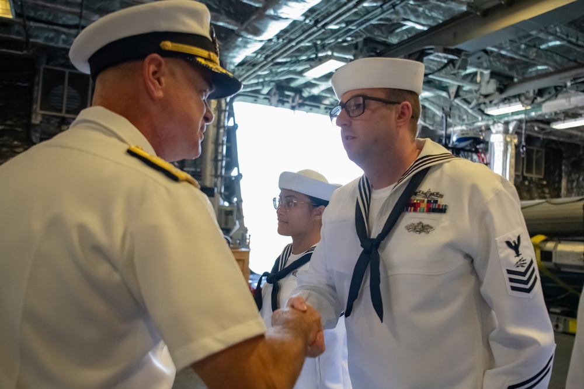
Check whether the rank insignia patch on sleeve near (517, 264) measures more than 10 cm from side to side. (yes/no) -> No
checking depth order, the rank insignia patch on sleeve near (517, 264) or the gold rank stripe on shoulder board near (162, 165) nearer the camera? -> The gold rank stripe on shoulder board
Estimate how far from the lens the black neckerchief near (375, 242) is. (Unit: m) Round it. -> 1.50 m
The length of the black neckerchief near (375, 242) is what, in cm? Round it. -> 36 cm
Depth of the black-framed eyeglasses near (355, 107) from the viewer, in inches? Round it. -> 66 in
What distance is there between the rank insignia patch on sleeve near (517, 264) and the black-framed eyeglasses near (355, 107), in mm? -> 608 mm
